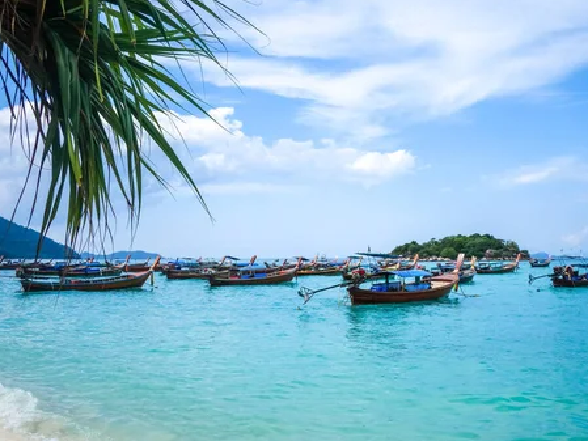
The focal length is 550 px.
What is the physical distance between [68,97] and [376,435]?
7.30 metres

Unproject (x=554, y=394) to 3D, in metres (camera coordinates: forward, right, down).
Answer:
(11.05, 5.27, 3.53)

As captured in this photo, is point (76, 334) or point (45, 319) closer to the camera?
point (76, 334)

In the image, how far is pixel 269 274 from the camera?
45.8 meters

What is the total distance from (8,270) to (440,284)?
65305 millimetres

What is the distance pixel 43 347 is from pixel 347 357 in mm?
8942

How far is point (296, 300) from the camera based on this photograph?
33330mm

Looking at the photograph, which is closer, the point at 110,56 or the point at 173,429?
the point at 110,56

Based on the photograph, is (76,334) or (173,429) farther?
(76,334)

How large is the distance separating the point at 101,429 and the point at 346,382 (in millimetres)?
5425

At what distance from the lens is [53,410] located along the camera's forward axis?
9037 millimetres

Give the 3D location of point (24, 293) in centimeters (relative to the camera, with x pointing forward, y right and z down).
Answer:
(3670, -1800, 490)

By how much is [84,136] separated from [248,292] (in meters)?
38.1

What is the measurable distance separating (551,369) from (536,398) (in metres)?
3.38

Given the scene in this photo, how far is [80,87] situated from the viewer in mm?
2600

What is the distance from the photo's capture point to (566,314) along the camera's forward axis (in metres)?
26.2

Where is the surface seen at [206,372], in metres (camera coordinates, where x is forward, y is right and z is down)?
(12.54, -2.00, 3.47)

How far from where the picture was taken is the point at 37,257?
2.22 meters

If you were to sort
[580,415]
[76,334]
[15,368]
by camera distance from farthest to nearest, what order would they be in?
[76,334], [15,368], [580,415]

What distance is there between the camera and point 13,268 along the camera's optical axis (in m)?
72.8

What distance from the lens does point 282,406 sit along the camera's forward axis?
32.0ft

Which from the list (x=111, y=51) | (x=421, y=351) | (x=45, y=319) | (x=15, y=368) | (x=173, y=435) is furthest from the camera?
(x=45, y=319)

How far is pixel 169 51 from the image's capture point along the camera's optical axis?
113 inches
